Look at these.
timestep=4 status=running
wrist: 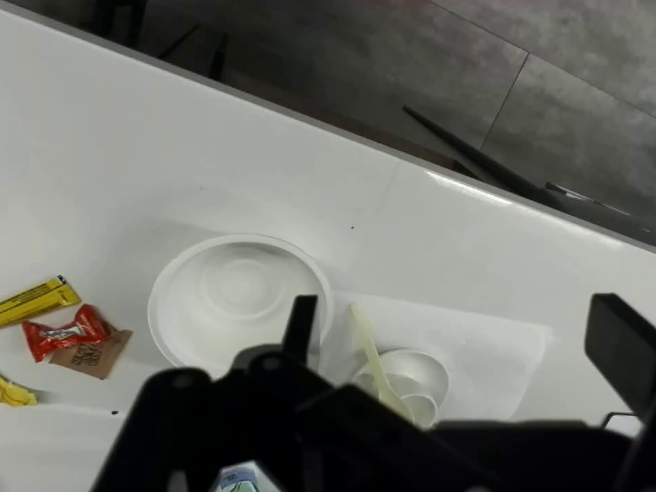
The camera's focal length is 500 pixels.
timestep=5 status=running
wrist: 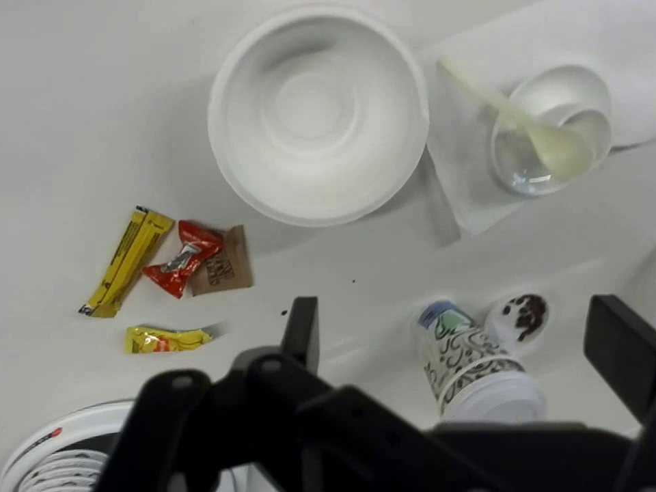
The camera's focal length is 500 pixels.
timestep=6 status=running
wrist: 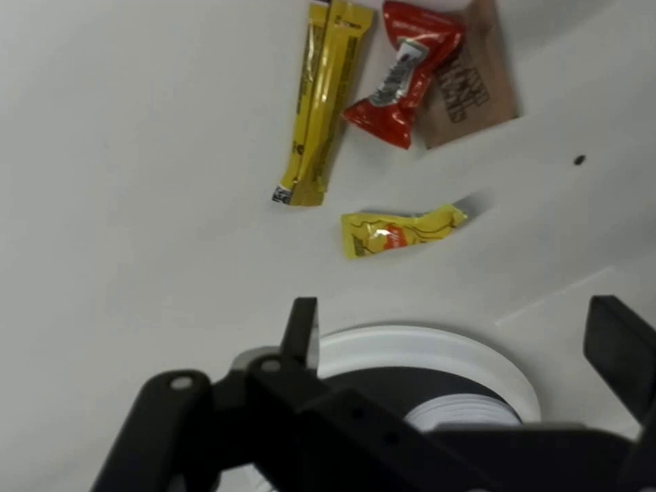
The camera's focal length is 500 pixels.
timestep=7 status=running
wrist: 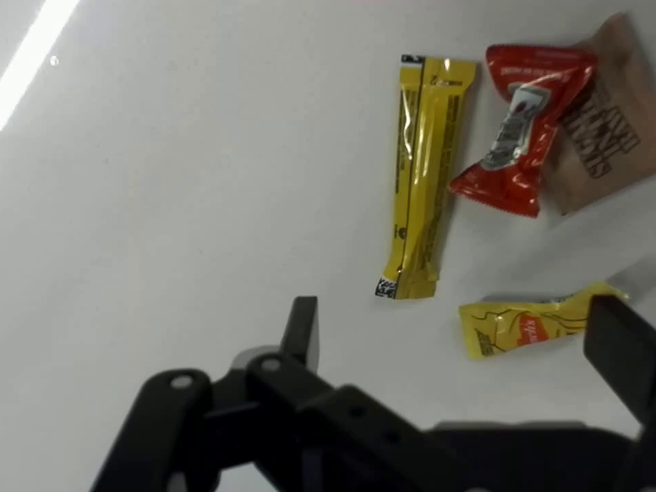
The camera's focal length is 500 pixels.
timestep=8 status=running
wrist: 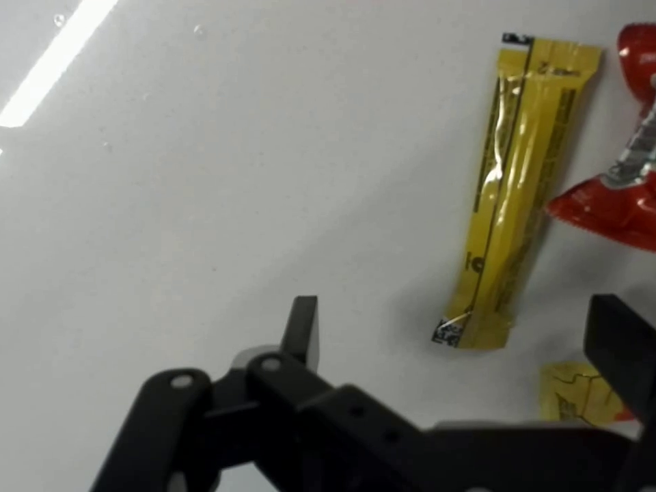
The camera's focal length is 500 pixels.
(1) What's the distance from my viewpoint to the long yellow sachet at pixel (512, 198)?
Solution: 0.159 m
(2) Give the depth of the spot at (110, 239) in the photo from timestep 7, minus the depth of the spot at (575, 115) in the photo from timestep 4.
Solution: -1.088 m
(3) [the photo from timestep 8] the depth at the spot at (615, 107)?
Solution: 0.150 m
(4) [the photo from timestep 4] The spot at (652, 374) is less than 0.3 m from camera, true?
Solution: yes
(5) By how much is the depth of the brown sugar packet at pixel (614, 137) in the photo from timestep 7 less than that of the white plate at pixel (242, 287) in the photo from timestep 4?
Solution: 0.297 m
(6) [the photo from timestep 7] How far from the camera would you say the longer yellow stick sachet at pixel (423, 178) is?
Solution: 0.209 m
